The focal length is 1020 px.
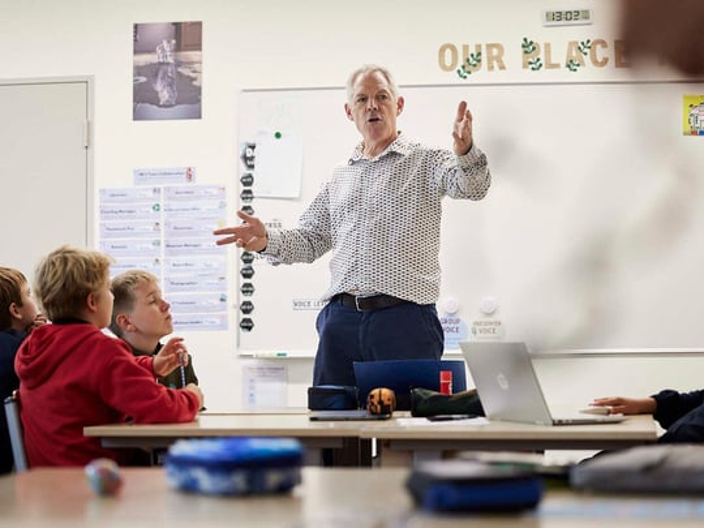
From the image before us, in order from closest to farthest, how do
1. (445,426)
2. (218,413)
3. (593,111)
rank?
1. (445,426)
2. (218,413)
3. (593,111)

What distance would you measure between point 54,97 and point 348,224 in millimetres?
2243

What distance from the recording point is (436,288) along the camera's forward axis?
320 centimetres

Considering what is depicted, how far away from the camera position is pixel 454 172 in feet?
10.1

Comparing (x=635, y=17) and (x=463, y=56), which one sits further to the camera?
(x=463, y=56)

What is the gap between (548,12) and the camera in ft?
15.2

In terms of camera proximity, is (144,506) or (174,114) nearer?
(144,506)

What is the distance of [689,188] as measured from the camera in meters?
0.34

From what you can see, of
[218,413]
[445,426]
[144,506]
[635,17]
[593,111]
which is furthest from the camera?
[593,111]

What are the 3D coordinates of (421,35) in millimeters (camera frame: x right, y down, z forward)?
(317, -1038, 4648)

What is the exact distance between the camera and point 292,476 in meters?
1.13

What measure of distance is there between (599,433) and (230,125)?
308cm

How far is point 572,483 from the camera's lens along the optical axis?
1.10 metres

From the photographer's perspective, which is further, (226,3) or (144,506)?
(226,3)

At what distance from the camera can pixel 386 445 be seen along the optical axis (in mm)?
2121

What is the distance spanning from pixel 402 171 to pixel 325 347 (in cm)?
61

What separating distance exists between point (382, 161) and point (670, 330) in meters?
1.81

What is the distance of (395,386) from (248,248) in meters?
0.71

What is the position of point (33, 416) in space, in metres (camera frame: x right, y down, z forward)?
(-0.74, 0.35, 2.36)

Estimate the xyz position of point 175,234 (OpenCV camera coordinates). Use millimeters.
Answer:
(-819, -139, 4736)

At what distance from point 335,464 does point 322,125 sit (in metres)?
2.29

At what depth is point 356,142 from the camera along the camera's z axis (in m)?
4.61

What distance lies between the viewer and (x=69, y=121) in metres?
4.86
